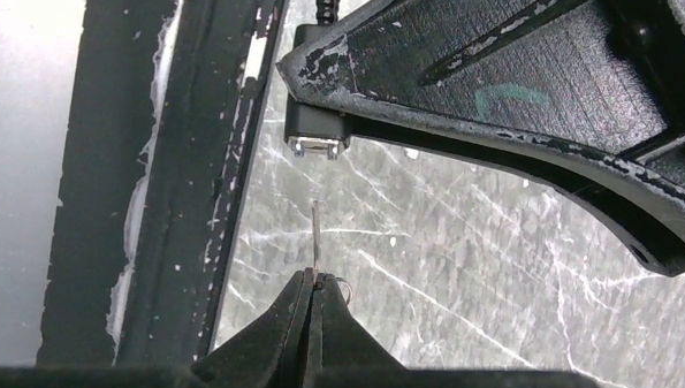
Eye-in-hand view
Judging by eye, point [97, 33] is 32.0cm from the camera.
The real-world distance between point [210, 170] and point [298, 266] is approximately 10.7cm.
Point [298, 266] has a depth from the camera of 40.9cm.
The camera sees point [591, 18] at a depth of 11.5cm.
From the lens, point [638, 106] is about 11.3cm away.
